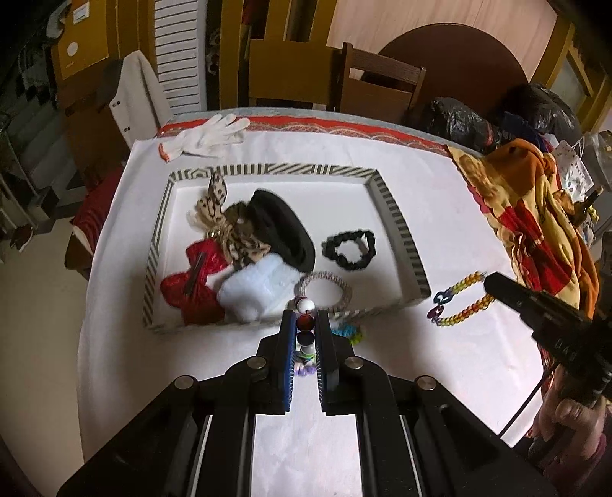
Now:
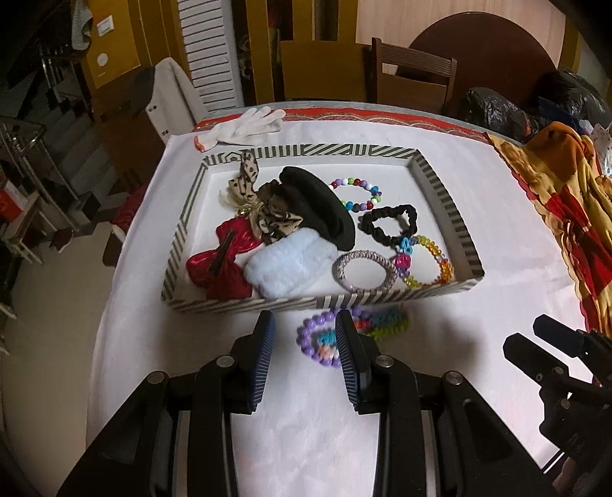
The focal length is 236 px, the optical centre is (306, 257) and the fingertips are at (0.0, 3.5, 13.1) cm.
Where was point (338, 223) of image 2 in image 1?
[302, 250]
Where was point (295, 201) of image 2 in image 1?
[262, 226]
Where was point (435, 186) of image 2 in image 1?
[390, 207]
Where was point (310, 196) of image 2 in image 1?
[277, 222]
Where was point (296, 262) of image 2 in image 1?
[263, 286]
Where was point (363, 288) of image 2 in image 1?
[322, 306]
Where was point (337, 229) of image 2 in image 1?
[300, 256]
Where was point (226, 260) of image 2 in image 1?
[198, 283]
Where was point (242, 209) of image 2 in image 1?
[212, 232]
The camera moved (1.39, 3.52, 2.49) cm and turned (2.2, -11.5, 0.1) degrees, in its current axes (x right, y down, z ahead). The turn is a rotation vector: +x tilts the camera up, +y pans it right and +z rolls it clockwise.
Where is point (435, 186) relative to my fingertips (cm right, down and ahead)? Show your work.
Match in image 1: (390, 207)
Lens distortion: too large to triangulate
Depth by eye ≈ 28.1 cm
Right of the camera ≈ 17.8 cm
Down from the camera ≈ -9.7 cm
From the fingertips = (right, down, depth) - fingertips = (17.8, -9.7, 28.1) - (0.0, 3.5, 13.1) = (17.8, -13.2, 15.0) cm
Would closing now pinch that exact spot? no
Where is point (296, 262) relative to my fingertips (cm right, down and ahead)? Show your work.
Match in image 1: (263, 286)
Lens distortion: small
Corrected for the turn = (263, 286) rotated by (-2.2, 11.5, -0.1) degrees = (311, 295)
Parallax in y = 295 - 262 = 33 px
Pixels from centre = 295 - 257 = 38 px
Depth = (focal length × move down - pixels from centre × move ahead) / parallax = (236 × 3.52 - 38 × 2.49) / 33 = (830.72 - 94.62) / 33 = 736.1 / 33 = 22.3 cm
Right of the camera = (x - centre x) × depth / focal length = (296 - 306) × 22.3 / 236 = -0.9 cm
Down from the camera = (y - centre y) × depth / focal length = (262 - 257) × 22.3 / 236 = 0.5 cm
From the fingertips = (right, down, depth) - fingertips = (-0.9, 0.5, 22.3) - (0.0, 3.5, 13.1) = (-0.9, -3.0, 9.2) cm
Would closing now pinch that exact spot? no
